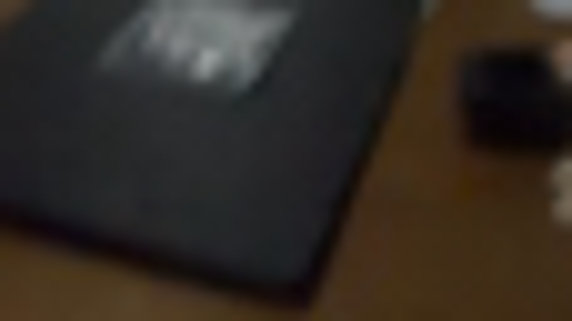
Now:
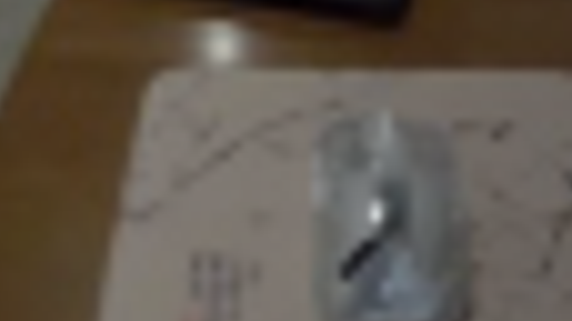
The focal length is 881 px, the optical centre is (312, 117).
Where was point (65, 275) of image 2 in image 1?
out of view
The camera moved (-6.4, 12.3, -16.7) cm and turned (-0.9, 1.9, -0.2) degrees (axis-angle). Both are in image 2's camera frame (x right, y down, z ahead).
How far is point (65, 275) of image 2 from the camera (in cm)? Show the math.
Same point in image 1: out of view, so can't triangulate
Estimated depth ≈ 35.1 cm
